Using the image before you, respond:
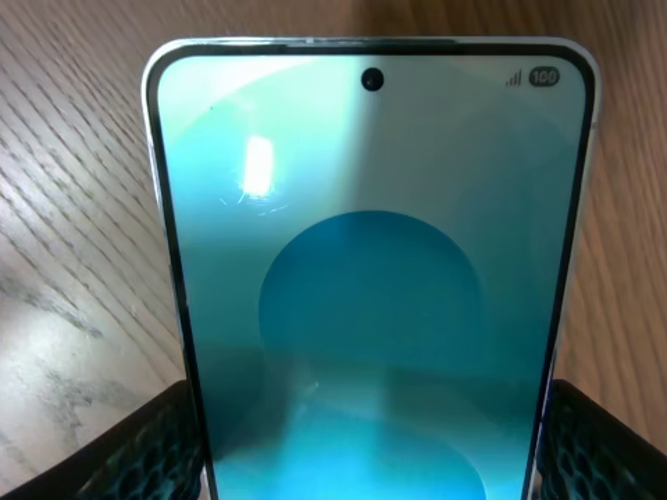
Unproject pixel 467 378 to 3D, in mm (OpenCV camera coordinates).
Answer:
(26, 25, 86)

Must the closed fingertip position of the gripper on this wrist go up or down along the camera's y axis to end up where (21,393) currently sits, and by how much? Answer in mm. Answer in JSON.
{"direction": "down", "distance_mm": 33}

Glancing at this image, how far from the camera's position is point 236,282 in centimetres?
8.2

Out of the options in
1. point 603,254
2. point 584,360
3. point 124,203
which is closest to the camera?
point 124,203

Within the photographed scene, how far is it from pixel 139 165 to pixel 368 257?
5.79 inches

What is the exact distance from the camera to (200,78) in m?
0.072

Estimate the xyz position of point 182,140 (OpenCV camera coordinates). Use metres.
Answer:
(-0.025, -0.018, 0.075)

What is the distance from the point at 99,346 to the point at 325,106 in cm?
19.3

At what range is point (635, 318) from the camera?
0.897 ft

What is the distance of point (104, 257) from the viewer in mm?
203

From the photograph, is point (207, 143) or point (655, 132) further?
point (655, 132)

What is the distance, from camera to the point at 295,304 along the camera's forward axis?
0.272 feet

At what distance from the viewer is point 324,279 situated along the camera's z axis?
3.19 inches

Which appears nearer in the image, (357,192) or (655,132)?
(357,192)

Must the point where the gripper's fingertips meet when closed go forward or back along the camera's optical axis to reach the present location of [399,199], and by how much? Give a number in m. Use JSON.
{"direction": "back", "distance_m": 0.019}

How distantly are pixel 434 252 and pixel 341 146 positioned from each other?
0.024 metres

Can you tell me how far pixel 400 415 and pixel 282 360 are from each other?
0.085 feet

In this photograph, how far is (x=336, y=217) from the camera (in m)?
0.077

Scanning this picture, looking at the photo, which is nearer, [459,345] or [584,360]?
[459,345]

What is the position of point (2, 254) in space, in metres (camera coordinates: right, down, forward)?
(-0.137, 0.002, 0.195)

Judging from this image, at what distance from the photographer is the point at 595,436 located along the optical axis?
0.242ft

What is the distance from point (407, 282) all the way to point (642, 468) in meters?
0.045

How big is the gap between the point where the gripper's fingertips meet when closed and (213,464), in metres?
0.033

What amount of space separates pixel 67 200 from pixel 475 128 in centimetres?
17.9

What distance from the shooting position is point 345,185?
0.075 meters

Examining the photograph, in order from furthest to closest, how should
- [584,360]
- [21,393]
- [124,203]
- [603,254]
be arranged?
[584,360] → [603,254] → [21,393] → [124,203]

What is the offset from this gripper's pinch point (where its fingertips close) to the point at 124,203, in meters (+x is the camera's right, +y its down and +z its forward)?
(-0.093, -0.054, 0.101)
